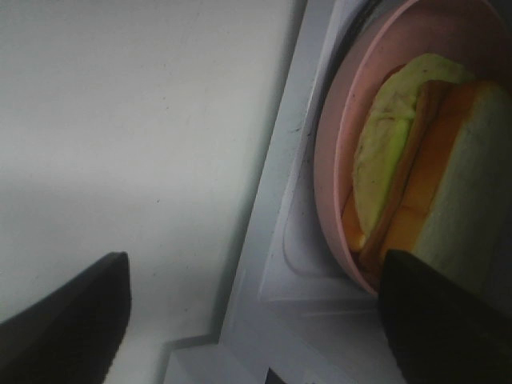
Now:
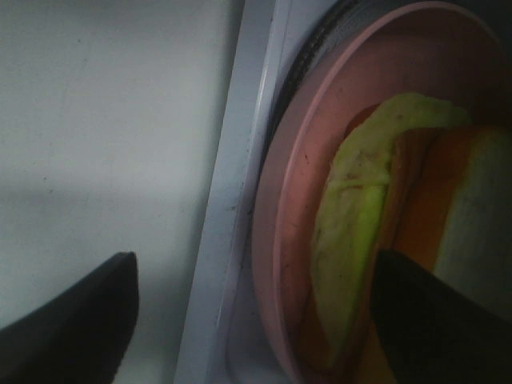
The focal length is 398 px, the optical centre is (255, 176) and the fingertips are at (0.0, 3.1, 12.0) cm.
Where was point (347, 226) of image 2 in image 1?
[381, 146]
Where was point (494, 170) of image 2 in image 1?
[492, 114]
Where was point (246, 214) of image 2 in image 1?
[306, 135]
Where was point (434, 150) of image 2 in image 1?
[448, 97]
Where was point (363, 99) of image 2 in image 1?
[397, 57]
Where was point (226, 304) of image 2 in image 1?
[287, 200]
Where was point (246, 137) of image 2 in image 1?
[311, 77]
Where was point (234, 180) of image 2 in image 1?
[299, 109]
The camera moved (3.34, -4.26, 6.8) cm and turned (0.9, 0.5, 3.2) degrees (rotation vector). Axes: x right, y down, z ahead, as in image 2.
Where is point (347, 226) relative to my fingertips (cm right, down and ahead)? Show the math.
Match in image 1: (381, 146)
Lens distortion: small
Without the rotation = (381, 146) rotated by (-0.9, -0.5, -3.2) degrees = (375, 145)
Shift in y = 145 - 226 = -81 px
Pixels from centre = 145 - 176 = -31 px
Depth = (focal length * move down - pixels from centre * move ahead) / shift = (398 * (-4.26) - (-31) * 6.8) / (-81) = (-1695.48 - (-210.8)) / (-81) = -1484.68 / (-81) = 18.3 cm
Right of the camera = (x - centre x) * depth / focal length = (347 - 255) * 18.3 / 398 = 4.2 cm
Down from the camera = (y - centre y) * depth / focal length = (226 - 176) * 18.3 / 398 = 2.3 cm
Offset = (right, down, depth) - fingertips = (4.2, 2.3, 18.3) - (0.0, 3.1, 12.0) = (4.2, -0.8, 6.3) cm
Would closing now pinch that exact spot? no
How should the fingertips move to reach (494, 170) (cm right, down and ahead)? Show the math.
Match in image 1: (492, 114)
Lens distortion: small
Without the rotation = (492, 114) rotated by (-0.9, -0.5, -3.2) degrees = (483, 108)
Shift in y = 108 - 170 = -62 px
Pixels from centre = 108 - 176 = -68 px
Depth = (focal length * move down - pixels from centre * move ahead) / shift = (398 * (-4.26) - (-68) * 6.8) / (-62) = (-1695.48 - (-462.4)) / (-62) = -1233.08 / (-62) = 19.9 cm
Right of the camera ~ 11.7 cm
Down from the camera ~ -0.3 cm
Offset = (right, down, depth) - fingertips = (11.7, -0.3, 19.9) - (0.0, 3.1, 12.0) = (11.7, -3.4, 7.9) cm
Would closing now pinch that exact spot? no
